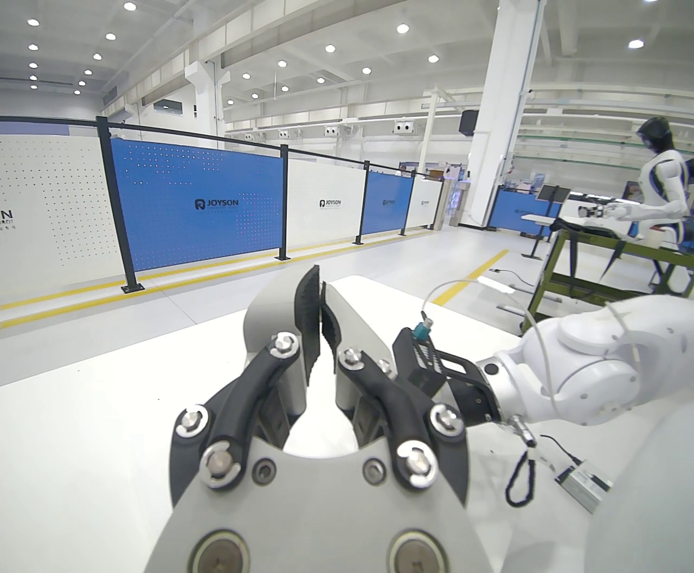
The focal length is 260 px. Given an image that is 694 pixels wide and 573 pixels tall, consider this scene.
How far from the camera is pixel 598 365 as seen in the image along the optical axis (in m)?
0.248

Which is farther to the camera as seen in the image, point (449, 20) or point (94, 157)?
point (449, 20)

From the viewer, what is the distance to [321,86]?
22.951 feet

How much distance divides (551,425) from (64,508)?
58.28 inches

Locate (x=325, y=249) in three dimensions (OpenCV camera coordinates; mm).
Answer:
(-42, -530, 3441)

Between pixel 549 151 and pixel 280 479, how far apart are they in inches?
337.98

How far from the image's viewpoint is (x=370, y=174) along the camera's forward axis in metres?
3.527

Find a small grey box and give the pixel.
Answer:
(584,483)

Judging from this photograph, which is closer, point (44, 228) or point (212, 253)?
point (44, 228)

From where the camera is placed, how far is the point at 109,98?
266.02 inches

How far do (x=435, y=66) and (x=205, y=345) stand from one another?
27.190ft

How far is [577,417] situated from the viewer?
0.255 metres

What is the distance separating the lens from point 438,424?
3.04 inches

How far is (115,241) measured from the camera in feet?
5.864

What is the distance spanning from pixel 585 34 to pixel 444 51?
275.9cm

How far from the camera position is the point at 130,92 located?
6679 millimetres

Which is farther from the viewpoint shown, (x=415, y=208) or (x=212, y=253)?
(x=415, y=208)

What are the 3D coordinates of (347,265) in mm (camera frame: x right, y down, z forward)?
(227, -282, 3009)
